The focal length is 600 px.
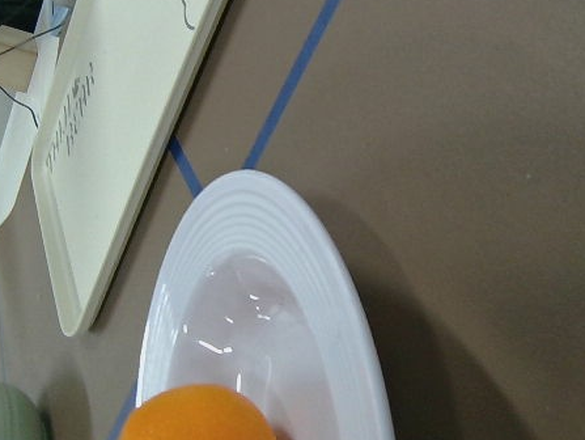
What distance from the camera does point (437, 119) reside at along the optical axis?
0.208 m

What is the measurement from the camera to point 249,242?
21.1 centimetres

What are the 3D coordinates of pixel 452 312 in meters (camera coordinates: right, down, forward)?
(0.051, 0.030, 0.194)

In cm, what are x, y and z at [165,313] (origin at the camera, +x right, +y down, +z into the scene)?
(-5.7, 4.2, 27.8)

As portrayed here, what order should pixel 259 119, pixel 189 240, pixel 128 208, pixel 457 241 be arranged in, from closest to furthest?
pixel 457 241
pixel 189 240
pixel 259 119
pixel 128 208

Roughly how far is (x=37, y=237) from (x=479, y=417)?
1.770 ft

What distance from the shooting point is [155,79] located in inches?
16.32

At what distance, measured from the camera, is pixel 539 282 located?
170 mm

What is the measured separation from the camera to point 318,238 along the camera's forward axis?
16.4cm

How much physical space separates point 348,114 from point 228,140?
0.322ft

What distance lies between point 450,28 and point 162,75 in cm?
24.4

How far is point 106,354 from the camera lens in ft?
1.413

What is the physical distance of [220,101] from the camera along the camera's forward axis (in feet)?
1.116

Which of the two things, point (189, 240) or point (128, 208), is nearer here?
point (189, 240)

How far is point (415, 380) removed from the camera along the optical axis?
203mm

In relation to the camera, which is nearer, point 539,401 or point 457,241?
point 539,401

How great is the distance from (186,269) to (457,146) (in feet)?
0.409

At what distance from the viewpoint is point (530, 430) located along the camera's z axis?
0.168 meters

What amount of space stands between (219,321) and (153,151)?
0.163 m

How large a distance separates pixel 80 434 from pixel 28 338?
182 millimetres

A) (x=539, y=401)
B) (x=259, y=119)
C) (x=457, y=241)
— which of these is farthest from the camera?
(x=259, y=119)

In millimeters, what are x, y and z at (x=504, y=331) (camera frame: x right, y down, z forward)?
(63, 33, 177)

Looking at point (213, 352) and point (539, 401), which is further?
point (213, 352)
